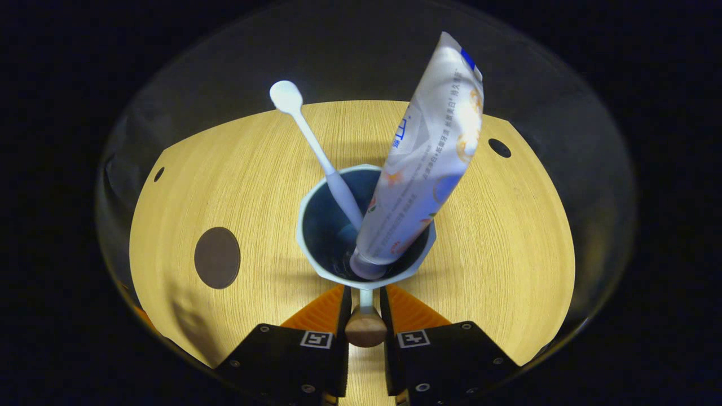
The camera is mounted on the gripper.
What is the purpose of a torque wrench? A torque wrench is used to tighten a fastener to a specified torque.
what is distance between the point at (462, 228) and the wooden desk at (507, 237)
I need it in centimeters. 8.4
Which of the brown knob at (366, 330) and the point at (217, 257) is the camera farther from? point at (217, 257)
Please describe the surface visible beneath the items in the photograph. The surface is a light, yellowish tabletop with a wood-grain pattern.
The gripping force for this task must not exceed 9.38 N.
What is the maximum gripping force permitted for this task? The maximum permitted gripping force is 9.38 N.
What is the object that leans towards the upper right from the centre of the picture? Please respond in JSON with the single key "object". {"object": "squeeze tube"}
How far is the point at (217, 257) away from the brown knob at (366, 330) (centimeters)? 22.4
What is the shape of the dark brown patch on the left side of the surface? The dark brown patch is round, appearing slightly oval.
